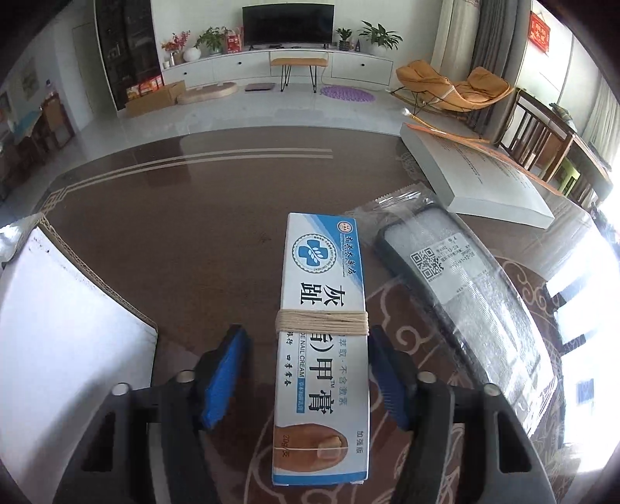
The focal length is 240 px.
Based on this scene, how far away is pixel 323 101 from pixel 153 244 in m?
1.993

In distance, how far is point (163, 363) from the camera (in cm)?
11.8

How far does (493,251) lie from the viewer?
6.69 inches

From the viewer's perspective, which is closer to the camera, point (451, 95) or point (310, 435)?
point (310, 435)

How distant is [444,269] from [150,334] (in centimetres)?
19.0

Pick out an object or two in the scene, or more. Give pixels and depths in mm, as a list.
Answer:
- box (322, 349): 103 mm
- bagged case (457, 287): 134 mm
- table (194, 232): 170 mm

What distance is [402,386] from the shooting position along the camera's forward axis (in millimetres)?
69

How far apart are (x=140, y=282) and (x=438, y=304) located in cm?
20.4

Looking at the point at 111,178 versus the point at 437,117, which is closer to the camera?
the point at 111,178

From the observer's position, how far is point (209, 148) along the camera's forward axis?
0.782 ft

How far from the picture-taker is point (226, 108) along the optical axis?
1.544 metres

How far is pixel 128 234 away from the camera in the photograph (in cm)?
16.9

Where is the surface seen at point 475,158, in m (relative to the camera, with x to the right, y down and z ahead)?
(0.207, -0.134, 0.210)

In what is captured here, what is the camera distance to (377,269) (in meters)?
0.156

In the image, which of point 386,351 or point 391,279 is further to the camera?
point 391,279

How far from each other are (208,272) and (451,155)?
26.7cm

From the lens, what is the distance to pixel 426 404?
0.199ft

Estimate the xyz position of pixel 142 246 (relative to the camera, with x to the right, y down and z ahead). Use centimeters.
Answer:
(-13.2, -1.9, 16.3)
